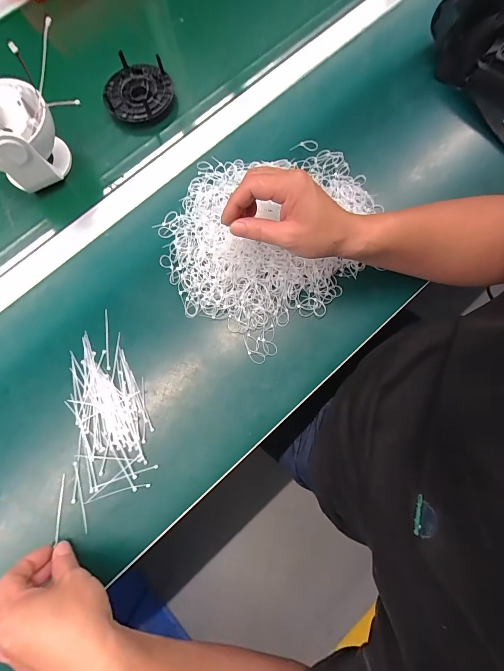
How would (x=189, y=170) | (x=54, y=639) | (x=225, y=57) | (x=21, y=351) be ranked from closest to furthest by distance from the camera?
(x=54, y=639)
(x=21, y=351)
(x=189, y=170)
(x=225, y=57)

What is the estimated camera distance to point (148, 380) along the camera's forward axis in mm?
379

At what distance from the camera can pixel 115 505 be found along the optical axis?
0.35 meters

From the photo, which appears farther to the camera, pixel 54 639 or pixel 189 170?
pixel 189 170

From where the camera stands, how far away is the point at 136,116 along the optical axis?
1.390 ft

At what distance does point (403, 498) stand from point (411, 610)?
3.05 inches

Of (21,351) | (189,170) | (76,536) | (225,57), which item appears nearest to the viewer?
(76,536)

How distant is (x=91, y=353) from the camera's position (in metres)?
0.38

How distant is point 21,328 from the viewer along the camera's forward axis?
389 mm

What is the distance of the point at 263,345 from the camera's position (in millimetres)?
382

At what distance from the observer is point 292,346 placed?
0.38 m

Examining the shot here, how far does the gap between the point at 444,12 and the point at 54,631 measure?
86.0 centimetres

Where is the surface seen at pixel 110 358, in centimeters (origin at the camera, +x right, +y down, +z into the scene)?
(-17.5, 2.8, 38.2)

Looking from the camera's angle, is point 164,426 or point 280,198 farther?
point 164,426

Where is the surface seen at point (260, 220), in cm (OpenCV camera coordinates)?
(0.8, -11.4, 30.6)

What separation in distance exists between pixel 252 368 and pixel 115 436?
181 mm

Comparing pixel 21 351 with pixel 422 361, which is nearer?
pixel 422 361

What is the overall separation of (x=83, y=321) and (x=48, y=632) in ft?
0.98

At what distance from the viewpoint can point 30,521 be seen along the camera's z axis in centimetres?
35.4

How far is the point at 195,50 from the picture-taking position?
708 millimetres

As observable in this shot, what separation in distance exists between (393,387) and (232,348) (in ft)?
0.62

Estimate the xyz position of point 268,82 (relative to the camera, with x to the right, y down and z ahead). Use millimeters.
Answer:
(31, -485, 591)

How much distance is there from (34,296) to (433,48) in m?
0.72
